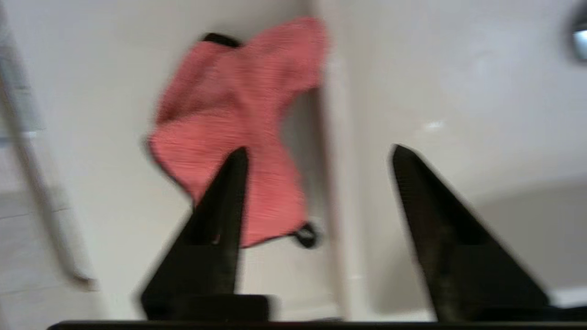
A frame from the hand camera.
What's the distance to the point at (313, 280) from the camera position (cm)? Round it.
The point at (313, 280) sits about 30 centimeters away.

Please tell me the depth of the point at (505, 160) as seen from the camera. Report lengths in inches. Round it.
It's 11 inches away.

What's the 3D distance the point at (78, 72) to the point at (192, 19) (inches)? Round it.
I'd say 4 inches.

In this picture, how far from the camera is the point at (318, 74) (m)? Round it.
0.19 meters from the camera.

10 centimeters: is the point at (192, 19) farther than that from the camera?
yes

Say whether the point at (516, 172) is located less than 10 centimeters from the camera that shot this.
no

